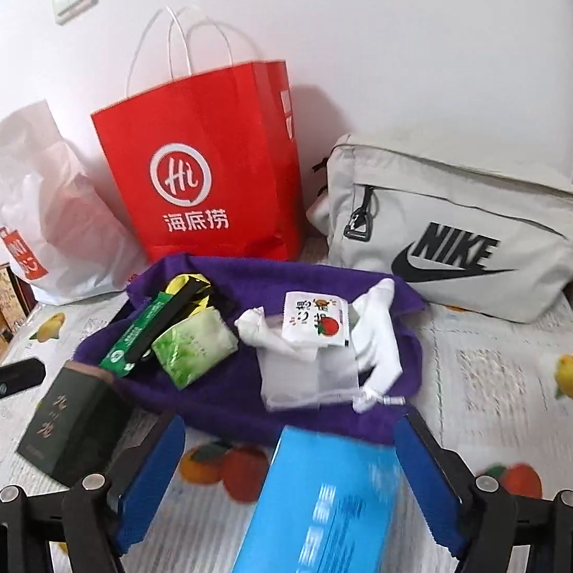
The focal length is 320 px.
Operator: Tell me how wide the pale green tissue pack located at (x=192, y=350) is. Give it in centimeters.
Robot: 7.7 centimeters
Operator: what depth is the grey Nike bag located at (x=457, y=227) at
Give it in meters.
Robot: 0.295 meters
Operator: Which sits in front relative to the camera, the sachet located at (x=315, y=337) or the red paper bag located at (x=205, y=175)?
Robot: The sachet
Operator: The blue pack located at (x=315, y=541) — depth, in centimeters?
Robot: 16.1 centimeters
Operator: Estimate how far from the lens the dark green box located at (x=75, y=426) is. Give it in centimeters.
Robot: 23.2 centimeters
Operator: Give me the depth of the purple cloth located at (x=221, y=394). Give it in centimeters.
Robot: 30.8 centimeters
